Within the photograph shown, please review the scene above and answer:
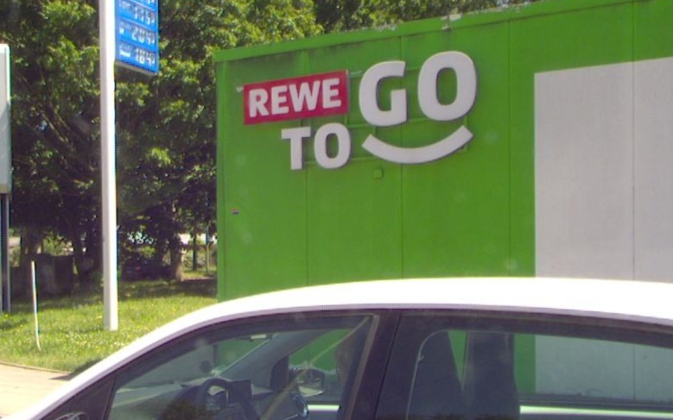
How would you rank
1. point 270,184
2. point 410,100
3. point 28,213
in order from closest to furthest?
point 410,100, point 270,184, point 28,213

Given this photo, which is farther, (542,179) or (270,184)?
(270,184)

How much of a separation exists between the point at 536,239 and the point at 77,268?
72.5ft

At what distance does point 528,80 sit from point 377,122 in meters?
1.53

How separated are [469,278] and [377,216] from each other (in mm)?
1158

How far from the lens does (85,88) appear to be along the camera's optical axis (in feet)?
53.8

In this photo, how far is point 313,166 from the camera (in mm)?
9815

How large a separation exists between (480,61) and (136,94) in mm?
8958

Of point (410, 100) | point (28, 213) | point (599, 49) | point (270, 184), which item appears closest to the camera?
point (599, 49)

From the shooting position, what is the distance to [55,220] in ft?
93.5

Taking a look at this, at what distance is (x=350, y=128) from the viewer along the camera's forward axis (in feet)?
31.6

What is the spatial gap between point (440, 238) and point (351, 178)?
117 centimetres

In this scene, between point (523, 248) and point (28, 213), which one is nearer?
point (523, 248)

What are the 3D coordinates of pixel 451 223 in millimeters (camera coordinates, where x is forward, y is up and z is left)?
(9224, -145, -1154)

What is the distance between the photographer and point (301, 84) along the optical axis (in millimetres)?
9802

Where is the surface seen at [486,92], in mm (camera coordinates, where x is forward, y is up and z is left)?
(9140, 1132, -1474)

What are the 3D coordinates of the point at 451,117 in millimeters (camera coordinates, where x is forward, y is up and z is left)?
(9156, 900, -1133)

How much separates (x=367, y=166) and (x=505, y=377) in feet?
22.4

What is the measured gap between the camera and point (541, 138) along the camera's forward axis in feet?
29.4

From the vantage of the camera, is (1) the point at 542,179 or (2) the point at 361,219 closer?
(1) the point at 542,179

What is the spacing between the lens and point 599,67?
28.9ft

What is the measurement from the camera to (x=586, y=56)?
883 centimetres

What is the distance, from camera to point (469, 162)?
9.18 m
